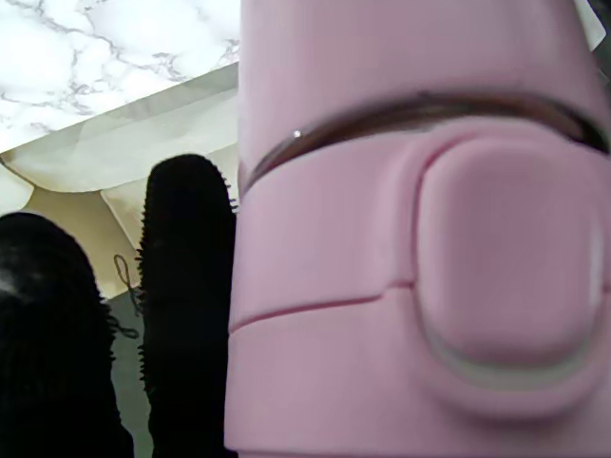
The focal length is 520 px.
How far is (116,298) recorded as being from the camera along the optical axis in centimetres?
56.0

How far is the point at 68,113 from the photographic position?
16.48 inches

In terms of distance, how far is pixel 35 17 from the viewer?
30.2 centimetres

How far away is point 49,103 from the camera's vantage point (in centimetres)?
39.1

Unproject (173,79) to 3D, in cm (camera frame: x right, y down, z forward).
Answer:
(-11.1, -12.6, 45.6)

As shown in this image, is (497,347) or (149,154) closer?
(497,347)

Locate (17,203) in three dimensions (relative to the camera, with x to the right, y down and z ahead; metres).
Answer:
(-0.285, -0.024, 0.535)

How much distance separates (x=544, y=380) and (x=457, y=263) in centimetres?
1.7

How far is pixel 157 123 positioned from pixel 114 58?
21.7 centimetres

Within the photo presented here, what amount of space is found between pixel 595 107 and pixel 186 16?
0.356 metres

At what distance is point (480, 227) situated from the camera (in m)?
0.061

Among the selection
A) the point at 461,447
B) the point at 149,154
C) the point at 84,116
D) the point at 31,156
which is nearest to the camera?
the point at 461,447

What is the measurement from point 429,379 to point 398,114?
36mm

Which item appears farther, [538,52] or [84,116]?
[84,116]

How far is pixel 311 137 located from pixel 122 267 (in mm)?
532

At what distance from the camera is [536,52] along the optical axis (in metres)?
0.073

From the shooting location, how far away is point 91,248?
56.0 centimetres

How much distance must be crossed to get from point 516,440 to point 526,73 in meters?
0.048

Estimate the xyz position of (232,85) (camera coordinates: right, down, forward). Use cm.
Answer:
(-8.5, -16.9, 63.2)

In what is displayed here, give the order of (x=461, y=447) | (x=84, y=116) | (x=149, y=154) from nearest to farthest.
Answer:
(x=461, y=447) → (x=84, y=116) → (x=149, y=154)

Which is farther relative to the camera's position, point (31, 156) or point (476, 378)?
point (31, 156)

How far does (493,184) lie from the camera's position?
0.205 ft

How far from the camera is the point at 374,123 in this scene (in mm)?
73
